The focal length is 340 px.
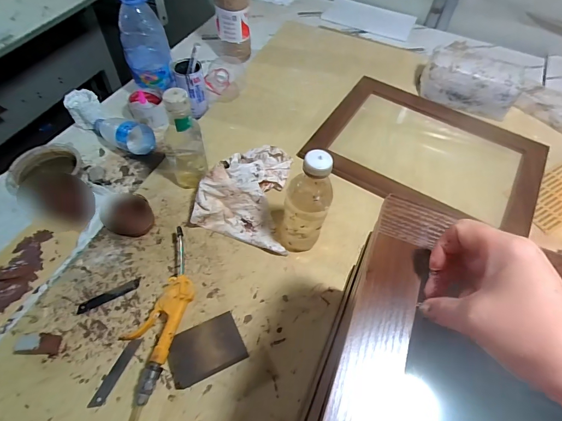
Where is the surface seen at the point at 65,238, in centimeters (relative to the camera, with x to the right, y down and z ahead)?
(-38.4, 5.0, 61.2)

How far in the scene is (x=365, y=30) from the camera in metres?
1.107

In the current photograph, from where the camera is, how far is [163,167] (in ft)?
2.450

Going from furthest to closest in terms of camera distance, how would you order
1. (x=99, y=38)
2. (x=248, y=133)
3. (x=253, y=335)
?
(x=99, y=38)
(x=248, y=133)
(x=253, y=335)

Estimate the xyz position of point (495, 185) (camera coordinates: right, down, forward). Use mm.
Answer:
(459, -53, 734)

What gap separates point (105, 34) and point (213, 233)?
5.082ft

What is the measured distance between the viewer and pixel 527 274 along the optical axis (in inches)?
8.14

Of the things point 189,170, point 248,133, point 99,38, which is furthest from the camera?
point 99,38

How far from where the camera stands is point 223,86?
0.904 m

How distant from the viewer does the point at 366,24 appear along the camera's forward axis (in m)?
1.118

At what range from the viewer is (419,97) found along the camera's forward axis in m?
0.884

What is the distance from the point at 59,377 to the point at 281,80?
77.7 centimetres

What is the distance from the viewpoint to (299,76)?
2.986 ft

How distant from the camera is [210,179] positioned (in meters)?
0.617

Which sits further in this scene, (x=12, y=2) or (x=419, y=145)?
(x=12, y=2)

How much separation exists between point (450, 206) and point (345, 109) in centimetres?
34.2

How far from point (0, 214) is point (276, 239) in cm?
52.4

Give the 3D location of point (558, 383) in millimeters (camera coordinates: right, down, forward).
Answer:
(148, 92, 183)

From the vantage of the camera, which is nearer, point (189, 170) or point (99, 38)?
point (189, 170)

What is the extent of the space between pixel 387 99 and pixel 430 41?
39.1 centimetres

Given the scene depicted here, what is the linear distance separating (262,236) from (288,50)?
2.202 feet

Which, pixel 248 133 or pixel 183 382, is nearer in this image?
pixel 183 382

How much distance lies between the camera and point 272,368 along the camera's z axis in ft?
1.651
